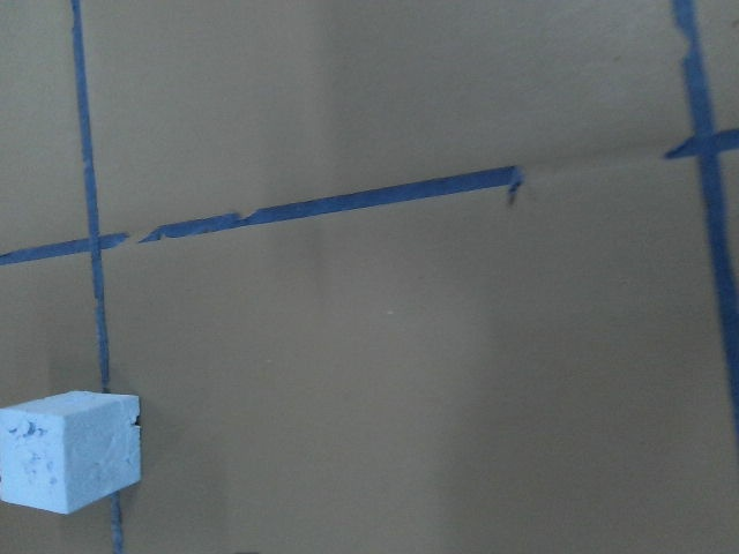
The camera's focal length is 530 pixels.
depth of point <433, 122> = 31.2 centimetres.
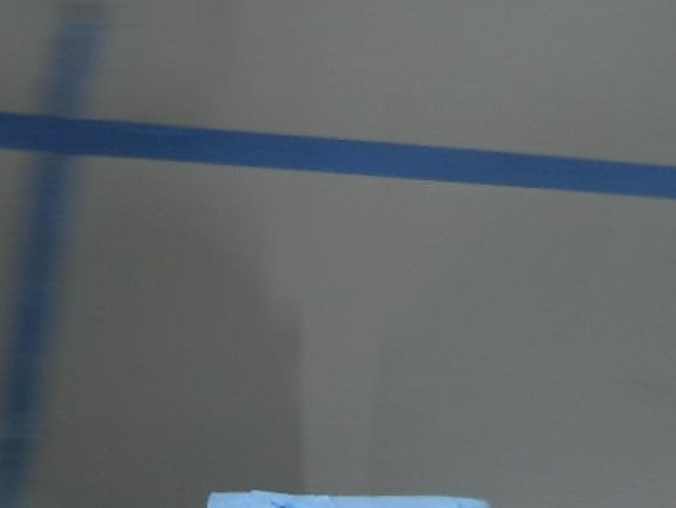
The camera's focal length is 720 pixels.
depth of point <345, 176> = 21.1 centimetres.
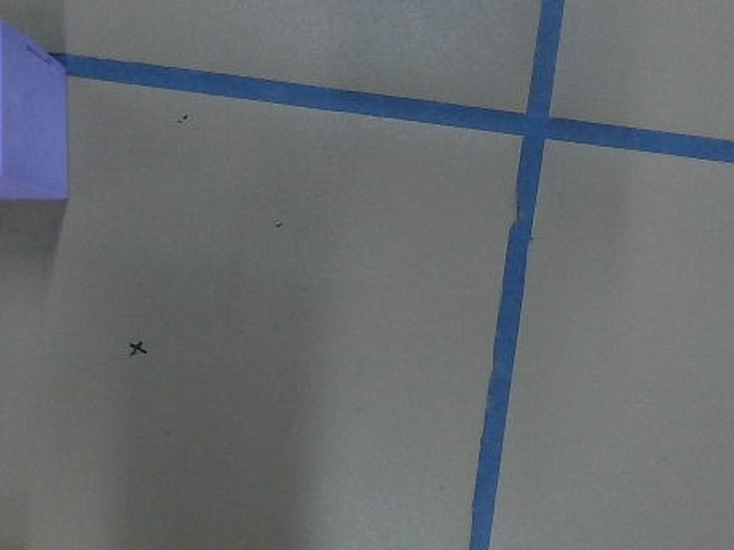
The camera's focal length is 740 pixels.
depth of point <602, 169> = 33.7 centimetres.
